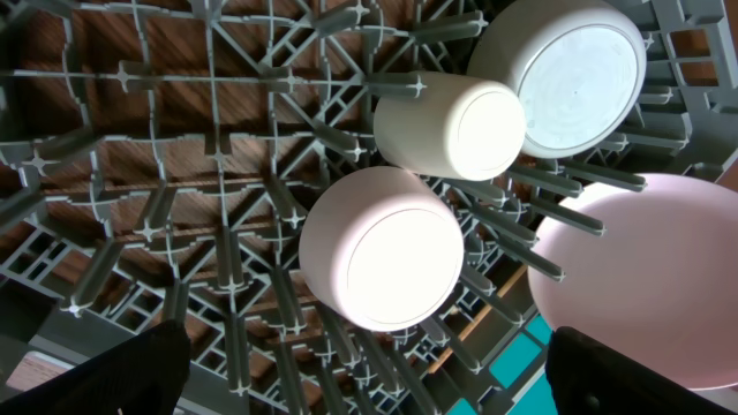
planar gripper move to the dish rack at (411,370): right by 39mm, down by 222mm
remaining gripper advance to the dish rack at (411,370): 180mm
